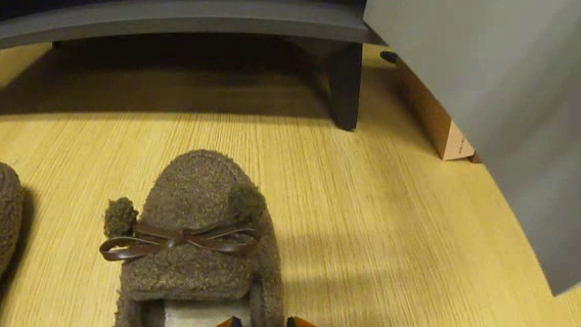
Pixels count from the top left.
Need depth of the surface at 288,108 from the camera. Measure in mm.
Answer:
381 millimeters
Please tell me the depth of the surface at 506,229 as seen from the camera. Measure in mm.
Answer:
287 millimeters
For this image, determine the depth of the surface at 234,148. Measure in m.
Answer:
0.317 meters
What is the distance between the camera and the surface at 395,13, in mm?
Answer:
207 millimeters
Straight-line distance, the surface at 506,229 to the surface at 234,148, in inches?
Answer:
11.8 inches
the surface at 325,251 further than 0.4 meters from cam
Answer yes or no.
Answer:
No
